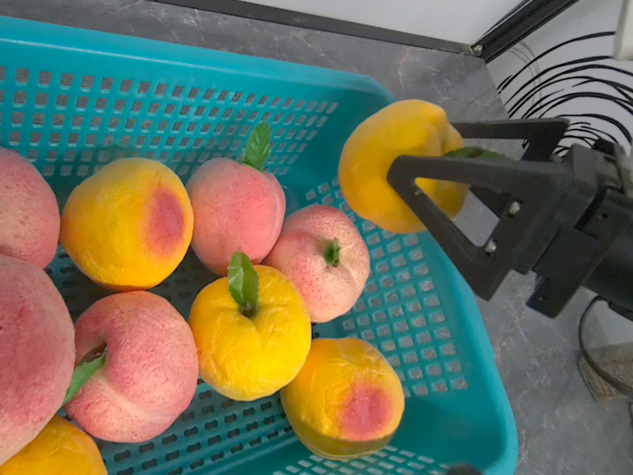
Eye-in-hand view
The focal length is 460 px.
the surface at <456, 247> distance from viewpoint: 258 millimeters.
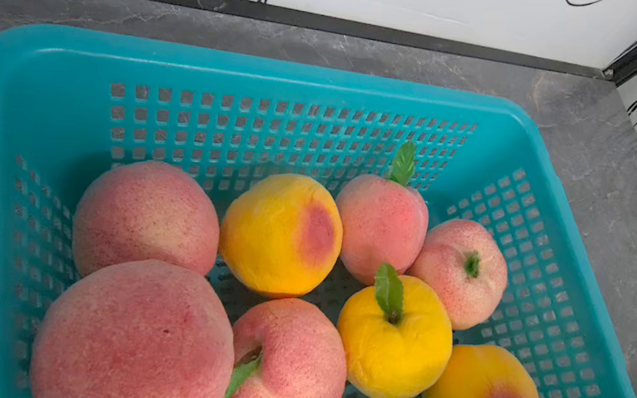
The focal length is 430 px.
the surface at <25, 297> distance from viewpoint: 179 millimeters.
